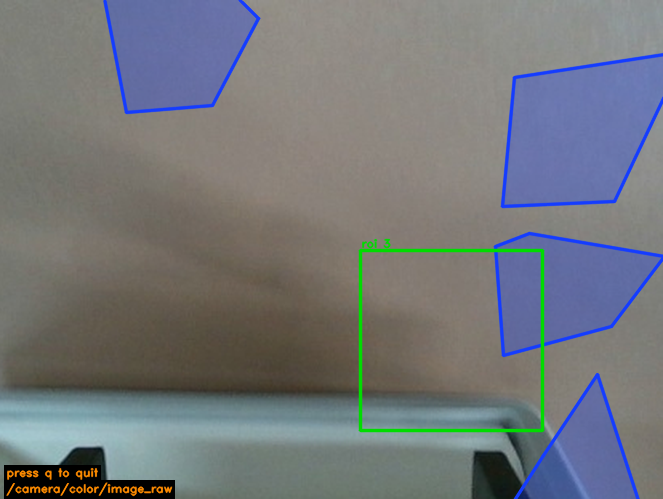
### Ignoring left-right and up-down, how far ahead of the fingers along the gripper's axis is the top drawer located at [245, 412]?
12.4 centimeters

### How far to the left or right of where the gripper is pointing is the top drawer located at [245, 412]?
left 2.9 centimeters

